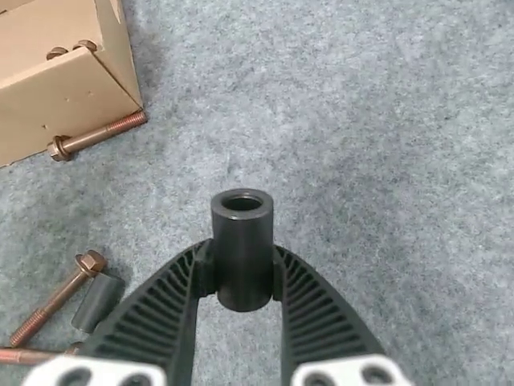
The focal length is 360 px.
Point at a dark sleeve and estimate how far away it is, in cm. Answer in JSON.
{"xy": [242, 221], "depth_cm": 10.6}
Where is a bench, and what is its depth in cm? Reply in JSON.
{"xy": [385, 121], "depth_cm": 24.6}
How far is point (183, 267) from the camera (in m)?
0.114
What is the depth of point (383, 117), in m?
0.247
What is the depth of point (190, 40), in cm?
30.5
